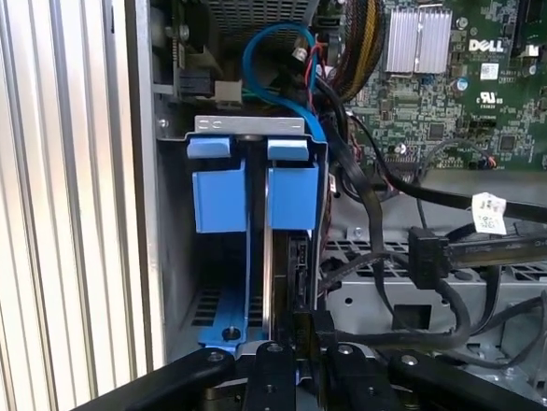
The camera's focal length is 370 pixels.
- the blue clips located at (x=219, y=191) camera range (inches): 6
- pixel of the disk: (x=273, y=280)
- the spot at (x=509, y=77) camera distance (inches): 11
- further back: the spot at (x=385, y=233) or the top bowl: top bowl not found
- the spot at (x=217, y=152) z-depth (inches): 6
